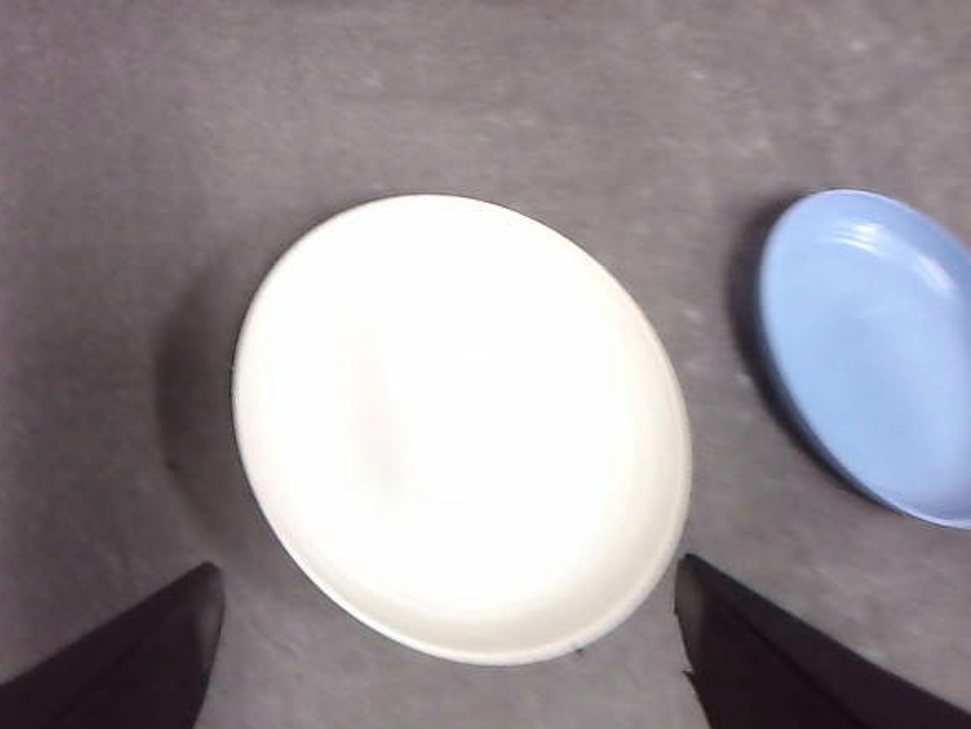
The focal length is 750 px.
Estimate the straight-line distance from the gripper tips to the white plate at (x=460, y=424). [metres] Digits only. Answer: 0.224
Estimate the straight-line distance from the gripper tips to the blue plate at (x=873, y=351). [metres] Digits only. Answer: 0.414
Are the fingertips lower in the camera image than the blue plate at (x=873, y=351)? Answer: yes
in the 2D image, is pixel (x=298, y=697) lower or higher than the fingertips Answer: lower
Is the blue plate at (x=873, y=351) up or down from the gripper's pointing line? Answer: down
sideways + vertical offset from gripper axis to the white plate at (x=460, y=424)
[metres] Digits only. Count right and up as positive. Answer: (0.003, -0.061)
